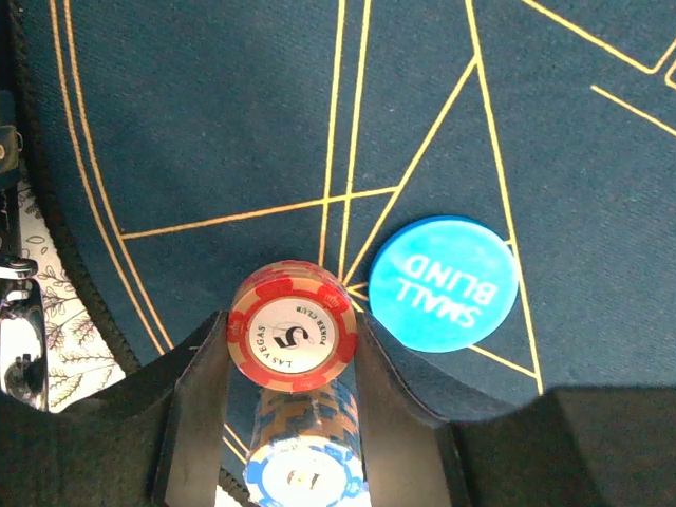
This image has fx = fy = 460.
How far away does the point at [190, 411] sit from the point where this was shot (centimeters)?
about 7.0 cm
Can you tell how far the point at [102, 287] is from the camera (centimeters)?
about 15.6 cm
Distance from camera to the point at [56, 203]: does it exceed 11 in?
no
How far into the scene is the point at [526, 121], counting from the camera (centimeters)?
about 14.2 cm
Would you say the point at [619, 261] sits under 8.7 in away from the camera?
yes
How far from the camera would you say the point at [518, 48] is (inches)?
about 5.3 in
